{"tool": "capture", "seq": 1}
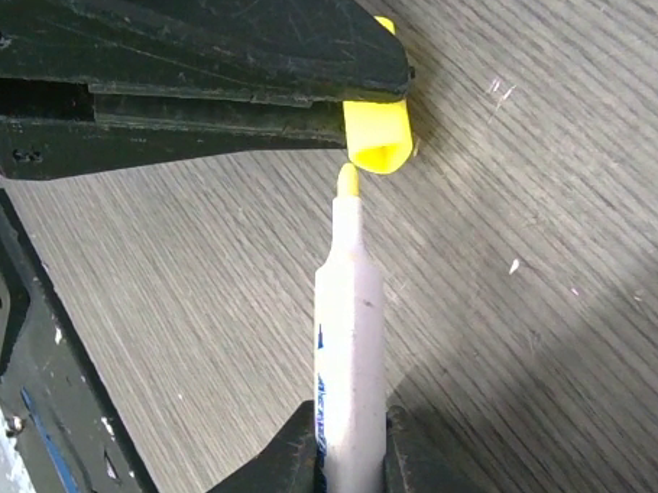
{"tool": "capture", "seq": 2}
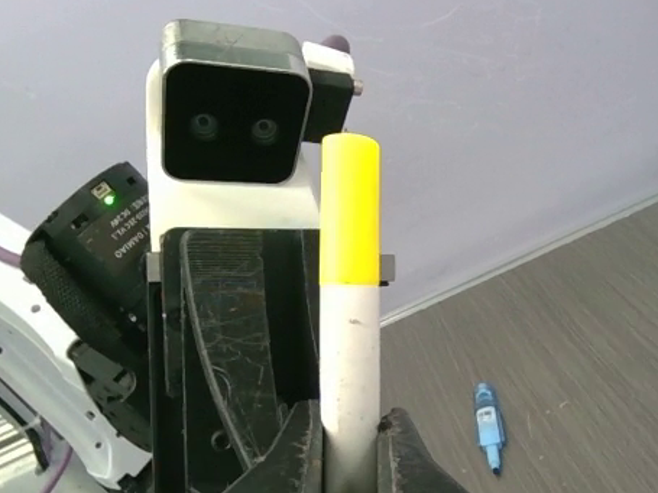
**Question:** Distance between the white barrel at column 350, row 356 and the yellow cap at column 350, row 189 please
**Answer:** roughly 0.03 metres

